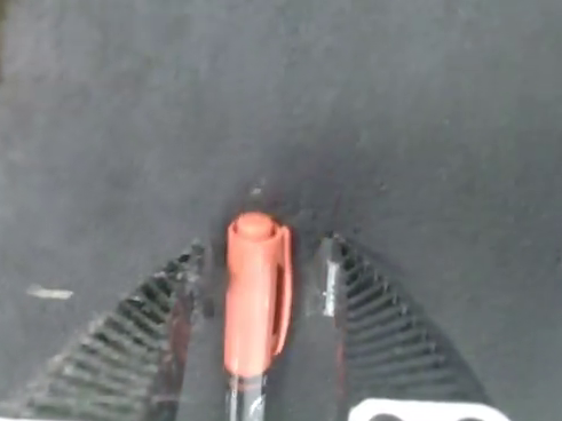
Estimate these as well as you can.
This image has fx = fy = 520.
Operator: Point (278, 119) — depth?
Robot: 0.110 metres or so.
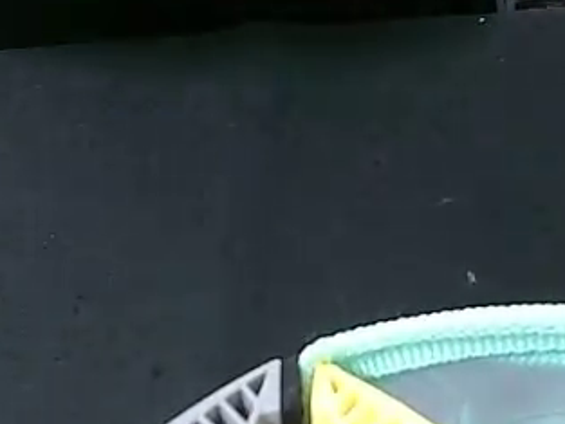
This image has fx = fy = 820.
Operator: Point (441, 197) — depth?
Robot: 0.358 metres or so.
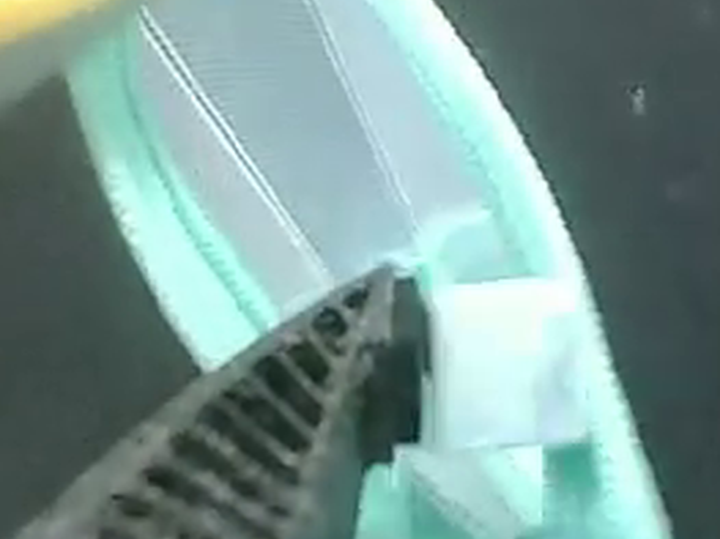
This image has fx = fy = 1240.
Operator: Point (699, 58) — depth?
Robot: 0.427 metres or so.
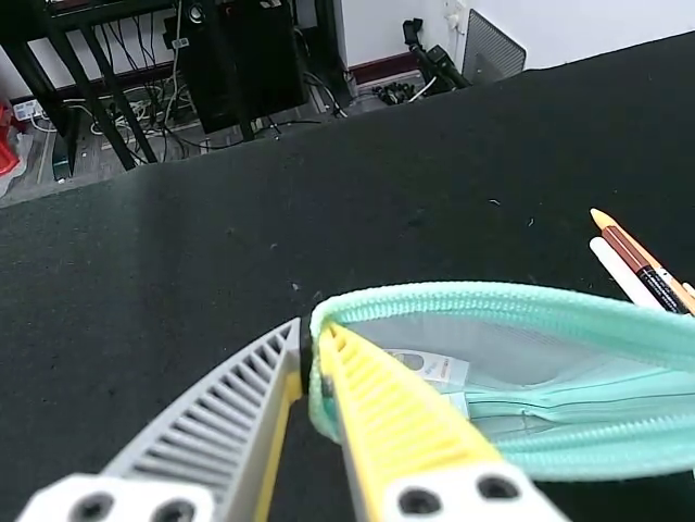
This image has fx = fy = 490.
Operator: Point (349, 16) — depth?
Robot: 1.598 metres or so.
